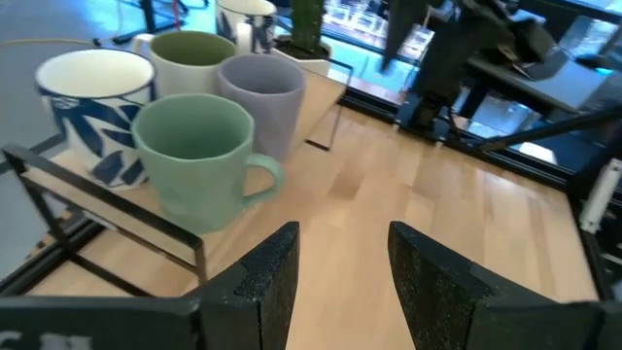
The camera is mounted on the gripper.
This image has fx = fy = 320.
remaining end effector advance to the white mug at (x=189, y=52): 30.4 cm
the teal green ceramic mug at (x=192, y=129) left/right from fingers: 11.7 cm to the left
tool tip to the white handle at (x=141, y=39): 36.5 cm
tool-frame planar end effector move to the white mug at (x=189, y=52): 16.0 cm to the left / 6.9 cm up
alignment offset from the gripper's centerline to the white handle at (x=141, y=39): 20.7 cm to the left / 8.3 cm up
